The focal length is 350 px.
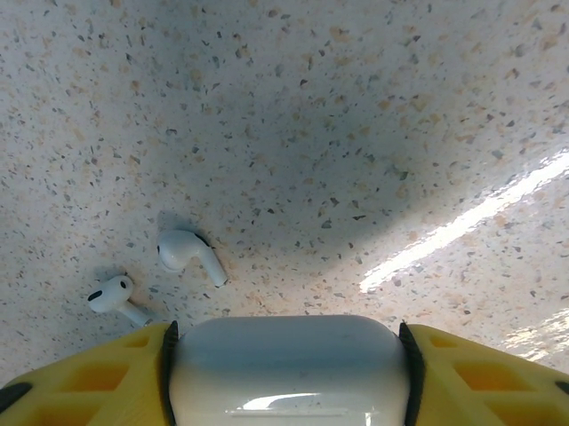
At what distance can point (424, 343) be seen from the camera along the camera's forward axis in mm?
78

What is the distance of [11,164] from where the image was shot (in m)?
0.156

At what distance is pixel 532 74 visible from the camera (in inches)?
3.45

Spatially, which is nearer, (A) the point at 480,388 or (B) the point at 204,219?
(A) the point at 480,388

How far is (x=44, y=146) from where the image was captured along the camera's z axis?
0.146 metres

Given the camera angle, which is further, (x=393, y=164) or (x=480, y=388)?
(x=393, y=164)

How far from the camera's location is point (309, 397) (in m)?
0.076

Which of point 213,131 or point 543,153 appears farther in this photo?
point 213,131

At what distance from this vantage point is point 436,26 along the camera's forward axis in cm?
8.8

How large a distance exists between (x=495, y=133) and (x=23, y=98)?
169 mm

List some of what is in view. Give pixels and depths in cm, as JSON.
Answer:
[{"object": "case", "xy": [285, 367], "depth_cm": 7.7}, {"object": "table", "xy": [373, 115], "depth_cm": 10.3}]

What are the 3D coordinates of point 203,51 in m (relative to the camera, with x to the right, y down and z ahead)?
(-0.026, -0.052, 0.108)

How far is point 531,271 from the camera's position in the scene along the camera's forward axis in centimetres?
11.2

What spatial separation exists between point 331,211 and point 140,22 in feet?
0.286

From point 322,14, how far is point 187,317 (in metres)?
0.145

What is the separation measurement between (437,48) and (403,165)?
0.110ft

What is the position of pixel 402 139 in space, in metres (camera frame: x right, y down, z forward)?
(0.035, -0.023, 0.104)

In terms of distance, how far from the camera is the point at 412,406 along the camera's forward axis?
81mm
